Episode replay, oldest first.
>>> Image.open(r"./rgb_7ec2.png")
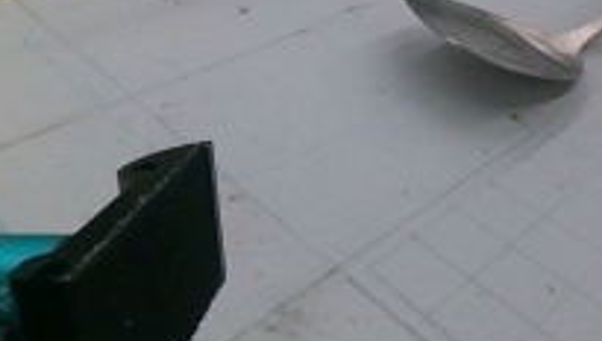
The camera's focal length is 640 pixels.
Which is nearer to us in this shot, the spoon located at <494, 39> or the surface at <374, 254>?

The surface at <374, 254>

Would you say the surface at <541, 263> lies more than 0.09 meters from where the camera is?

Yes

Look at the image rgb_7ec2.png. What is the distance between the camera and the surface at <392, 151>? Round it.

About 0.24 meters

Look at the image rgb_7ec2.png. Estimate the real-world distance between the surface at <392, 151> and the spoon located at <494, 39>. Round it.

About 0.06 meters

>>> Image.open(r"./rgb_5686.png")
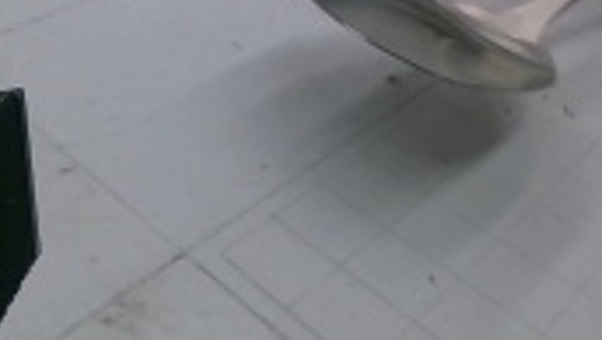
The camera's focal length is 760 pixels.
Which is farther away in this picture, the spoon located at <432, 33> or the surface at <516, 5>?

The surface at <516, 5>

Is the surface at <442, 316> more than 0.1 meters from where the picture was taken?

Yes

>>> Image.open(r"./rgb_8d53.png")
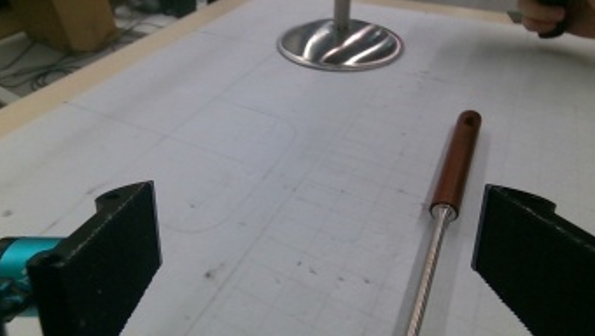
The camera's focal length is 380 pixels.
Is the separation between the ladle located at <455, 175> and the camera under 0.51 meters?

Yes

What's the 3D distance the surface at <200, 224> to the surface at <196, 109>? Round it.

About 0.14 meters

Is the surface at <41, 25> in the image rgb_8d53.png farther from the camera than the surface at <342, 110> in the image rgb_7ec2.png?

Yes

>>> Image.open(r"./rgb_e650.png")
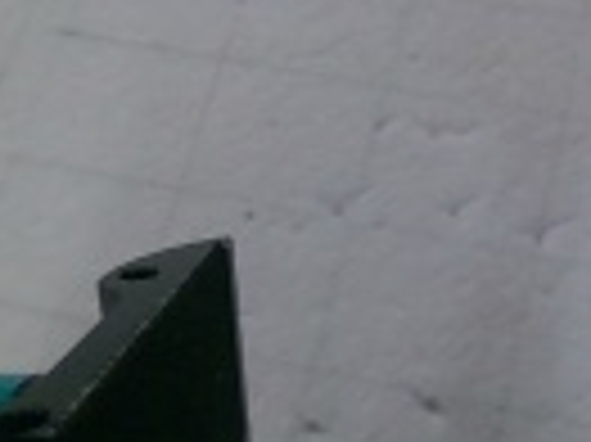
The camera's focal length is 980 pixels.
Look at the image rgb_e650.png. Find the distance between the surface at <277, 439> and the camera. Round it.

About 0.12 meters

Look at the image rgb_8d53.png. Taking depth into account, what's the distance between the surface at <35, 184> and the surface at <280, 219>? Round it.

About 0.19 meters

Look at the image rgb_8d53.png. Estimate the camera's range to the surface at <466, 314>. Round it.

About 0.20 meters

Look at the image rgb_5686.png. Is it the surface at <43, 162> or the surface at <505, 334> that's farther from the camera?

The surface at <43, 162>

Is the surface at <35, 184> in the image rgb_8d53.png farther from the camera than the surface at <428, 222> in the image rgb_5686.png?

Yes

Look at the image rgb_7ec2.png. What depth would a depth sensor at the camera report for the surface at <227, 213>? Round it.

About 0.22 meters

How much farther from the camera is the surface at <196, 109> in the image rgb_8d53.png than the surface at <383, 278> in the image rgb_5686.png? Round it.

0.15 meters

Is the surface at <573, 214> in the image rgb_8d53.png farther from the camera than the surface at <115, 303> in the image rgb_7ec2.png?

Yes

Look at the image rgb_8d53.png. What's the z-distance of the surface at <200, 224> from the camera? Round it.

About 0.24 meters

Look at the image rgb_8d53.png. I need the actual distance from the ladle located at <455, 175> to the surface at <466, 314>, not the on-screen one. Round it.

About 0.09 meters

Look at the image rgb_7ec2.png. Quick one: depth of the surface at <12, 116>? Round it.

About 0.27 meters

